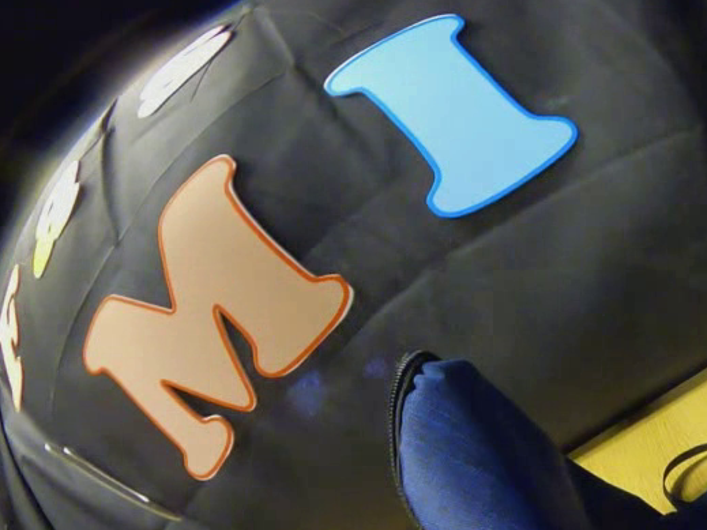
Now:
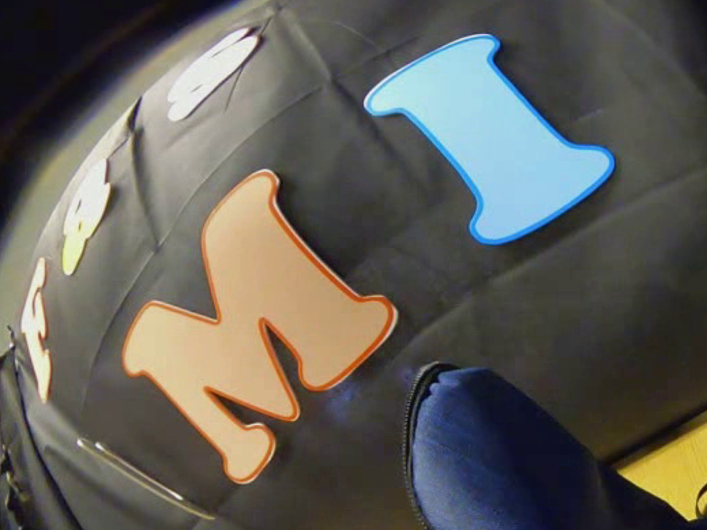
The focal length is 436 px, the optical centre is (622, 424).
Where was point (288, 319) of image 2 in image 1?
[242, 304]
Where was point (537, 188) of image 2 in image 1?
[497, 160]
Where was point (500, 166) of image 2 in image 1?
[460, 140]
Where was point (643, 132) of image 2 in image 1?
[608, 103]
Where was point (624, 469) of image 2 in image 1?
[595, 450]
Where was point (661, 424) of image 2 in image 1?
[630, 401]
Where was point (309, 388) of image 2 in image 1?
[265, 376]
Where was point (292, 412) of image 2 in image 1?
[248, 401]
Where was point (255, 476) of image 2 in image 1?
[215, 471]
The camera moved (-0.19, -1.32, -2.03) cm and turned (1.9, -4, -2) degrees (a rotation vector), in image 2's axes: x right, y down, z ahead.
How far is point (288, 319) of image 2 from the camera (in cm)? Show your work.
Match in image 1: (242, 304)
Lens distortion: too large to triangulate
Depth ≈ 35.8 cm
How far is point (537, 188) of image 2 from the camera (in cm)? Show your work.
Match in image 1: (497, 160)
Lens distortion: too large to triangulate
Depth ≈ 36.5 cm
